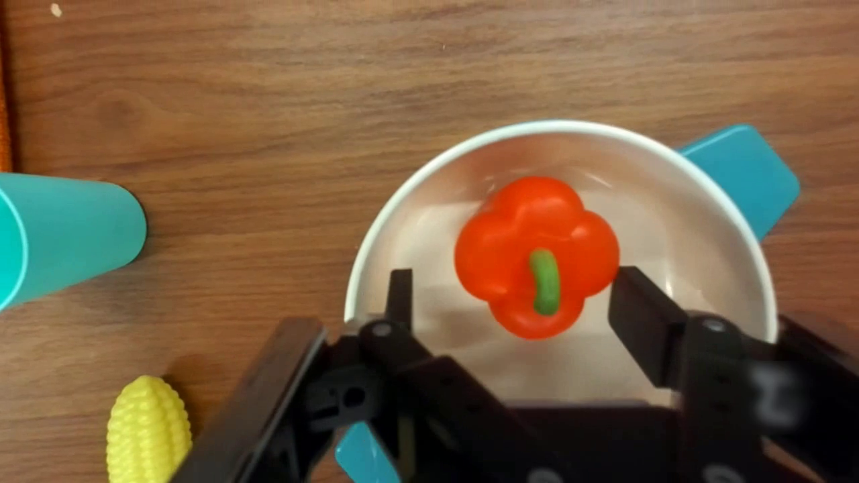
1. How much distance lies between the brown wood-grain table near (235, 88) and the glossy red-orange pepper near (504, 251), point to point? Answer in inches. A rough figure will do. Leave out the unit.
6
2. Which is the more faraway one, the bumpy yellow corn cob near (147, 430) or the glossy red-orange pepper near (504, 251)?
bumpy yellow corn cob
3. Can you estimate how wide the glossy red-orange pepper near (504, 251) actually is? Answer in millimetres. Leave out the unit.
48
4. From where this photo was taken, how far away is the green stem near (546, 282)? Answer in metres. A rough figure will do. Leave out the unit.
0.15
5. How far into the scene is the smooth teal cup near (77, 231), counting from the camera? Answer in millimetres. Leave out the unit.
181
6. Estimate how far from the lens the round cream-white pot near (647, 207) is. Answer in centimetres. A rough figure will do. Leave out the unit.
18
